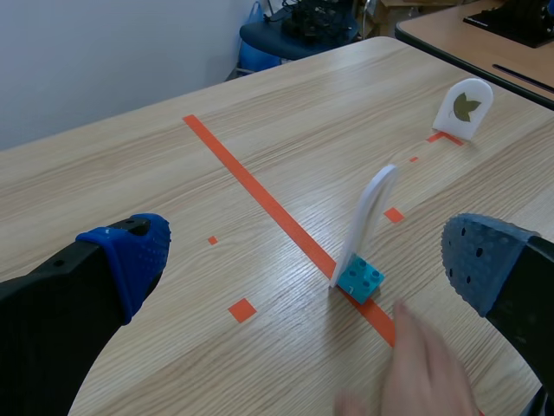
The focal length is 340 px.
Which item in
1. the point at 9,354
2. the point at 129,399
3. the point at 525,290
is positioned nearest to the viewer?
the point at 9,354

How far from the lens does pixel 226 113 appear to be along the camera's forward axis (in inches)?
21.35

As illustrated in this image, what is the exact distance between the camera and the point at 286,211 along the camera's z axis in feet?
1.345

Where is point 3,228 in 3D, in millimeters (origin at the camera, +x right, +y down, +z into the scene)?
(-309, 15, 375)

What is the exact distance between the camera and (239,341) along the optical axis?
30.4cm

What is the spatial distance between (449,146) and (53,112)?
35.40 inches

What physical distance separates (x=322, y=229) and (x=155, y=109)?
342 millimetres

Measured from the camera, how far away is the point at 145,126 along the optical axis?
512 mm

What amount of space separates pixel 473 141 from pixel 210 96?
0.429 m

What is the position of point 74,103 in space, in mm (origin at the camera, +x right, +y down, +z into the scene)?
(-549, -297, 898)

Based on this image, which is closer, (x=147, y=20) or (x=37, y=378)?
(x=37, y=378)

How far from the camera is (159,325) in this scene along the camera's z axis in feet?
1.018

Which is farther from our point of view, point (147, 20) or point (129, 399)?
point (147, 20)

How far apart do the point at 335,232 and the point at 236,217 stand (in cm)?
11.6

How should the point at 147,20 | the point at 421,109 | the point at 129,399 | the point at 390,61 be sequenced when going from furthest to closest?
the point at 147,20
the point at 390,61
the point at 421,109
the point at 129,399

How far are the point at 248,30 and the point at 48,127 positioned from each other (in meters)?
1.044

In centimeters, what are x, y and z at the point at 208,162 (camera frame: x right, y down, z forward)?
(-9.8, -7.1, 46.2)

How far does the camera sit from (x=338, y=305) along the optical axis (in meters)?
0.332

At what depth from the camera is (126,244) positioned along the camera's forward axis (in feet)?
0.303

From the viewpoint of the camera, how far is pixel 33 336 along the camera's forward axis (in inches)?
2.57

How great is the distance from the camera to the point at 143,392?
27.3 centimetres

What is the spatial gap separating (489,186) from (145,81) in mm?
1132

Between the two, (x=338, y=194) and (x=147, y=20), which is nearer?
(x=338, y=194)
